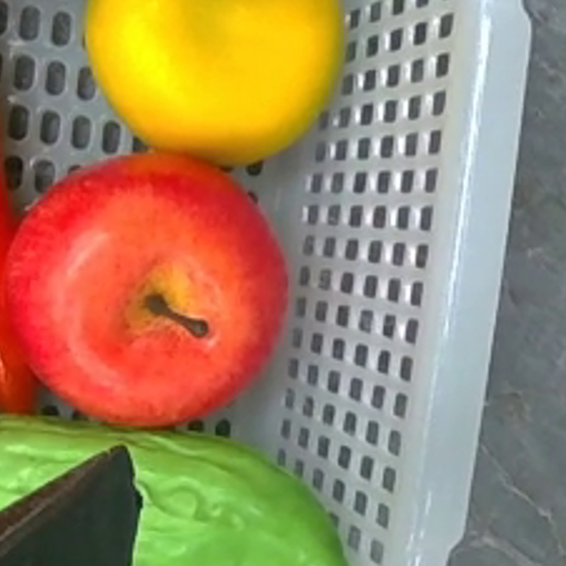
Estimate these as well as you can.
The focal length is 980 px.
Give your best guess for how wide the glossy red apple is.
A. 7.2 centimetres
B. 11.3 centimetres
A
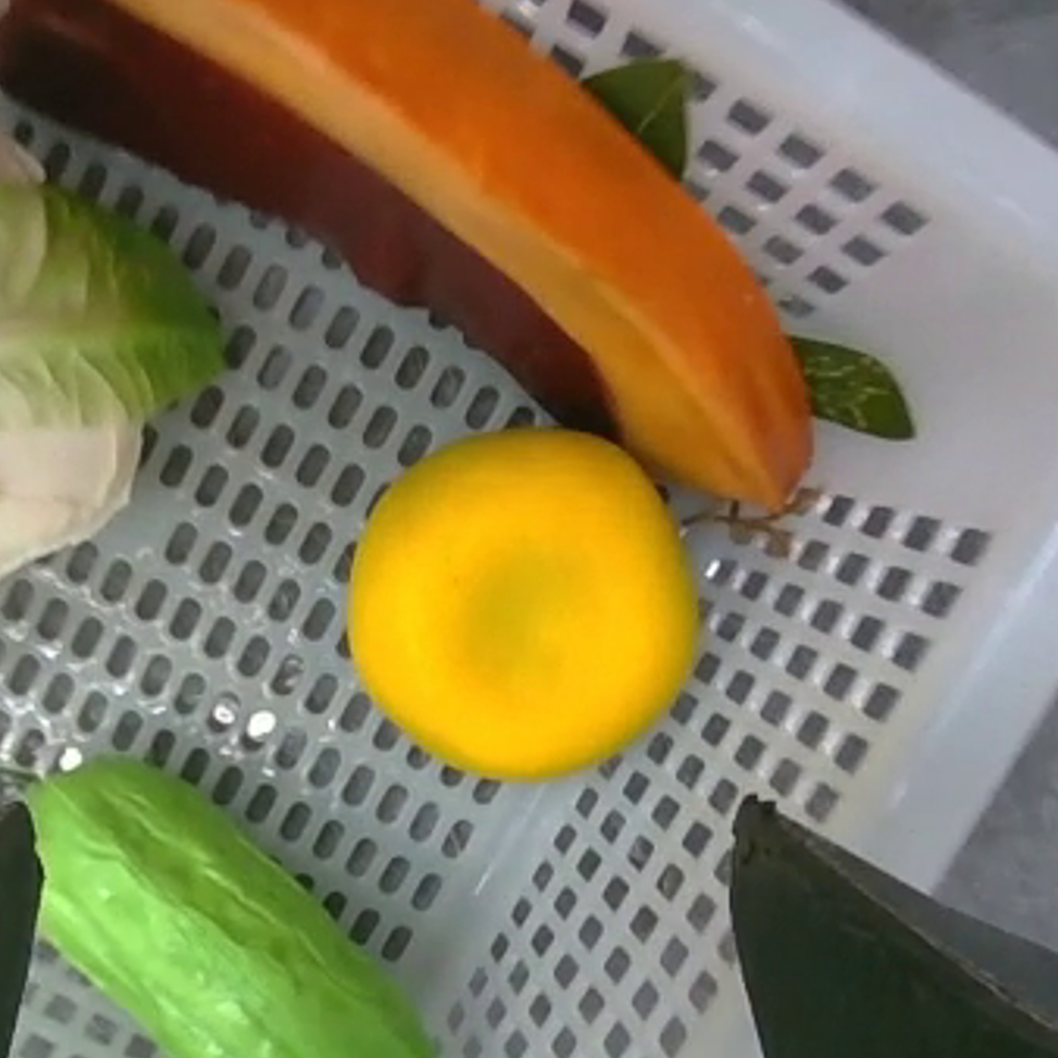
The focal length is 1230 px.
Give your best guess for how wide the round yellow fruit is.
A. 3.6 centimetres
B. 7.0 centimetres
B
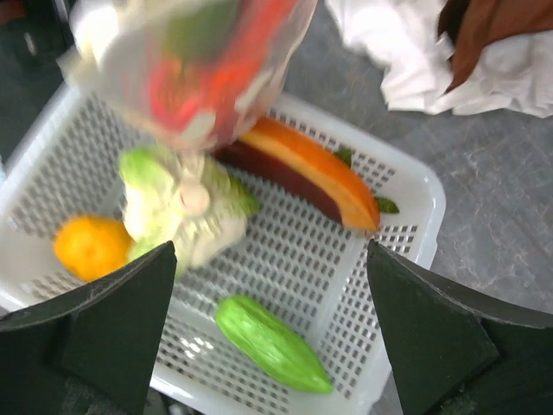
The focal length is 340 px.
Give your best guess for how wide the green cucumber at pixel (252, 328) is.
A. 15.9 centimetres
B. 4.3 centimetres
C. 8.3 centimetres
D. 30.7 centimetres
B
